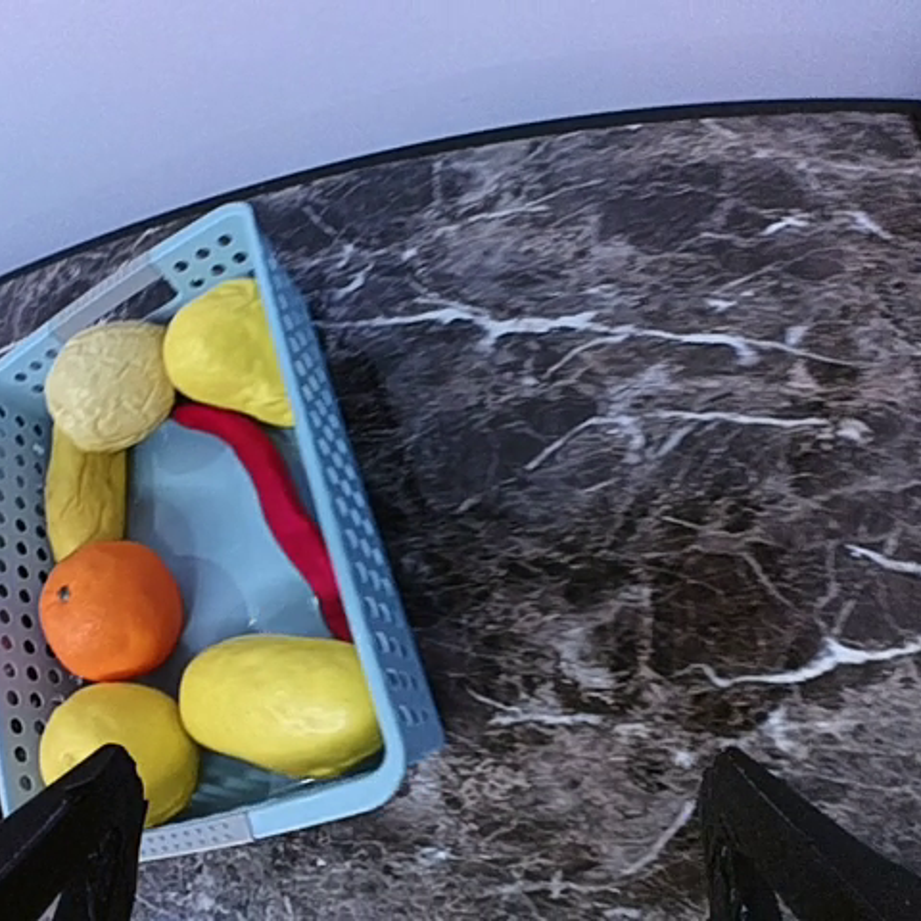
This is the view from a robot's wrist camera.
Ignoring sideways offset, the orange located at (112, 599) is ahead of the fingertips along the approach axis by 17 cm.
From the fingertips, the nearer of the red pepper located at (294, 528) and the yellow fruit located at (281, 705) is the yellow fruit.
The side-to-side move that centers the gripper on the orange located at (112, 599) is 15 cm left.
